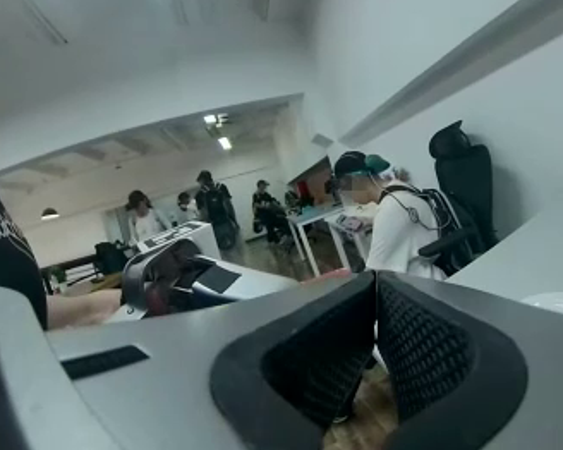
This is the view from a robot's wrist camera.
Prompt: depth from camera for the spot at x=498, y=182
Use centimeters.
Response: approx. 95.2 cm

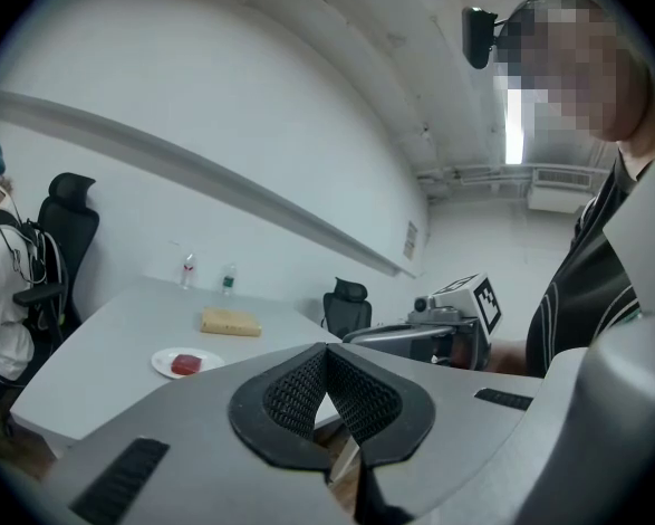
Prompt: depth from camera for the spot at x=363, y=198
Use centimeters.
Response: approx. 161.6 cm

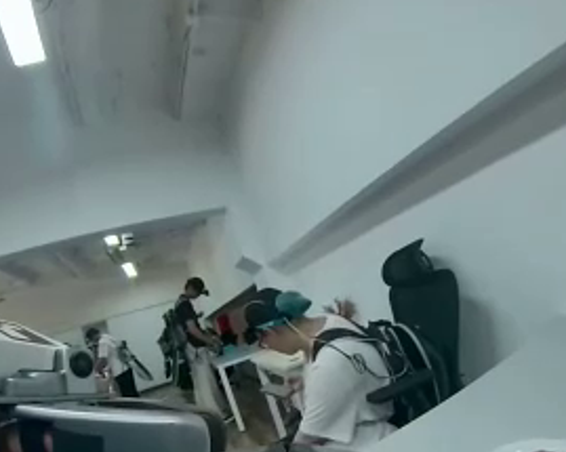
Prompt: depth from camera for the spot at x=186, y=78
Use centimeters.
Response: approx. 262.9 cm

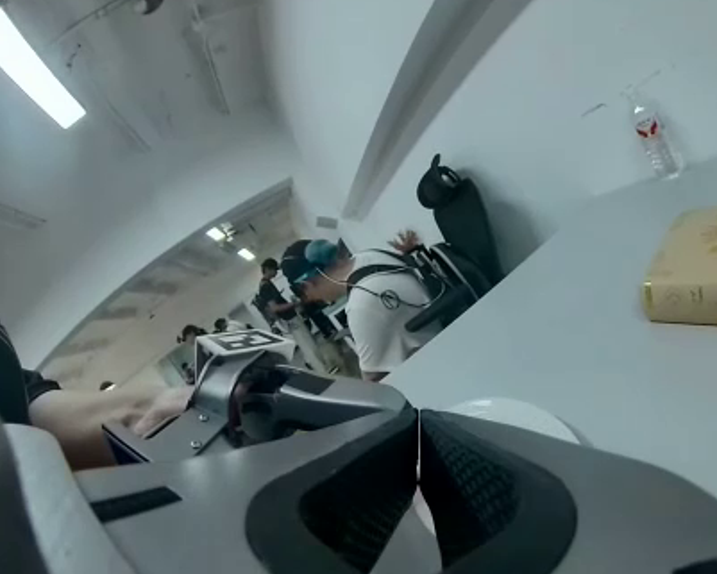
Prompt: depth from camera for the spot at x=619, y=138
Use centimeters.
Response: approx. 42.0 cm

